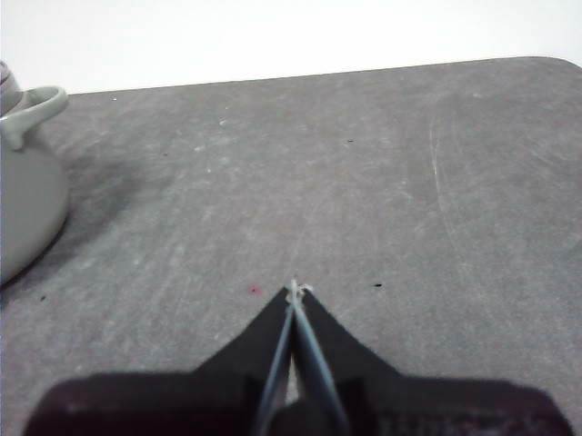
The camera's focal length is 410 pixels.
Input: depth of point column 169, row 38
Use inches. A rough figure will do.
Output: 26 in
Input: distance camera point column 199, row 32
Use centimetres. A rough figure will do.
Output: 66 cm
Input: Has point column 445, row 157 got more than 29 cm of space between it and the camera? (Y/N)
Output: Y
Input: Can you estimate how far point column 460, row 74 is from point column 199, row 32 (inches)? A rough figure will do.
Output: 17 in
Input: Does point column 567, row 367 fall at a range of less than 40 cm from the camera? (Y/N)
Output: Y
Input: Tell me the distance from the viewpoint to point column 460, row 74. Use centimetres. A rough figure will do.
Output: 64 cm
